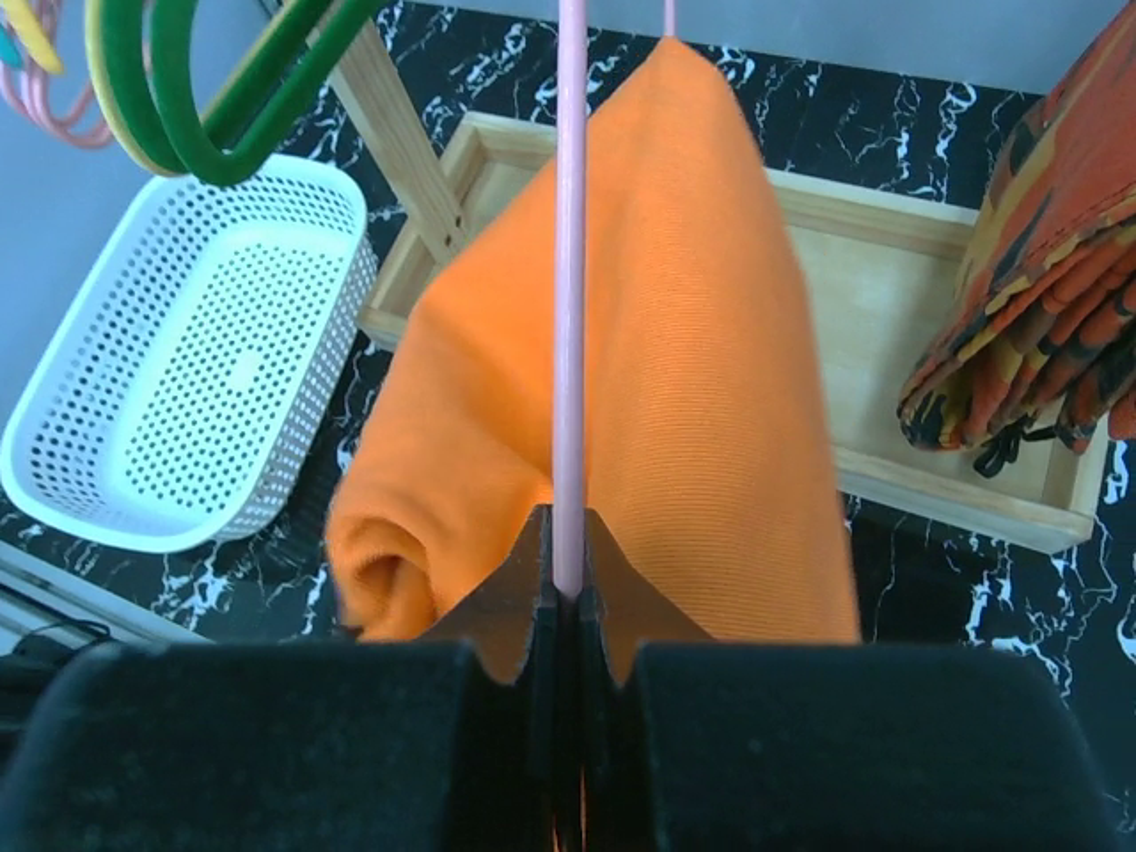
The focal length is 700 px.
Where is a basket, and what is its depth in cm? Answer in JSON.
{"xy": [167, 416], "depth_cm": 63.9}
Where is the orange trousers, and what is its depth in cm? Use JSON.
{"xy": [707, 457], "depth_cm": 18.0}
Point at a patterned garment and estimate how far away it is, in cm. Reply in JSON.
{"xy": [1039, 332], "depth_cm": 29.3}
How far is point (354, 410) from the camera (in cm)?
61.6
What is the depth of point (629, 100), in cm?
23.2
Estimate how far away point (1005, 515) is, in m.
0.459
